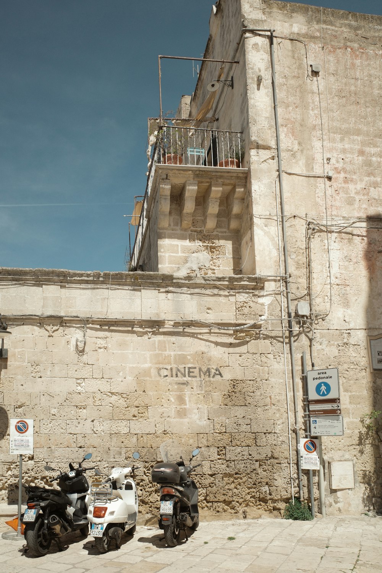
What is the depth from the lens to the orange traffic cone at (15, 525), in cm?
661.3
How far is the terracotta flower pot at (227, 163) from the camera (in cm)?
980.5
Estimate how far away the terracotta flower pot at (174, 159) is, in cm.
993.8
